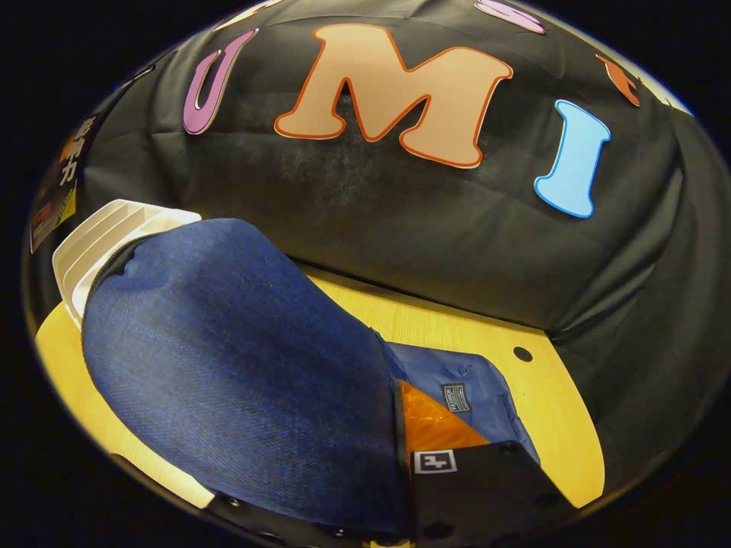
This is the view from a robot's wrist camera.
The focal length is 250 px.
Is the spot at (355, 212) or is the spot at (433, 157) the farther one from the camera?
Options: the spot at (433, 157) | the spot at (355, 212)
the spot at (355, 212)
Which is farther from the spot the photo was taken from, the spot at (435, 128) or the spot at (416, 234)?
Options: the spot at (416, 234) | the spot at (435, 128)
the spot at (416, 234)
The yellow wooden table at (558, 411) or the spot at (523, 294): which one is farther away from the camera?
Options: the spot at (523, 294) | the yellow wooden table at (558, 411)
the spot at (523, 294)
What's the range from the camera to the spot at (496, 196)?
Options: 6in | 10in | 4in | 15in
15in
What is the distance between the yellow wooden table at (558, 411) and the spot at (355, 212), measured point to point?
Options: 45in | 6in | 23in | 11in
23in
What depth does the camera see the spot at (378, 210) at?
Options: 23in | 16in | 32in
16in
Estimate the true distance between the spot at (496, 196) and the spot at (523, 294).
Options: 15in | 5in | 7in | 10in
10in
